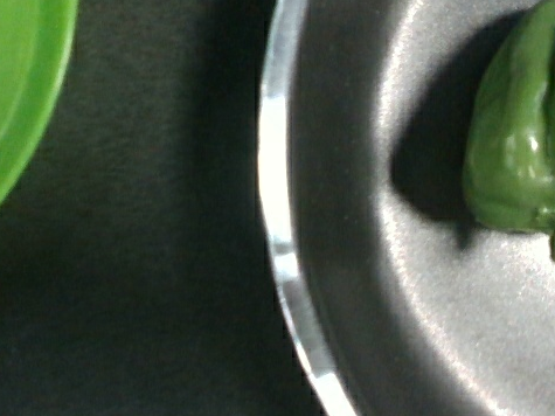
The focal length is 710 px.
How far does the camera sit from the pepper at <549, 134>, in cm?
Estimated at 14.7 cm.
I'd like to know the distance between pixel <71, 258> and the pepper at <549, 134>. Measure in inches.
About 4.6 in apart.
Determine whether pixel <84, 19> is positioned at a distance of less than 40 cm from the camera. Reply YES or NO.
YES
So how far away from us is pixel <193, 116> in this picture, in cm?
Roughly 18.4 cm.
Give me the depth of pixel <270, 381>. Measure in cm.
Its depth is about 18.3 cm.
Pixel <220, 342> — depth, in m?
Looks like 0.183 m.
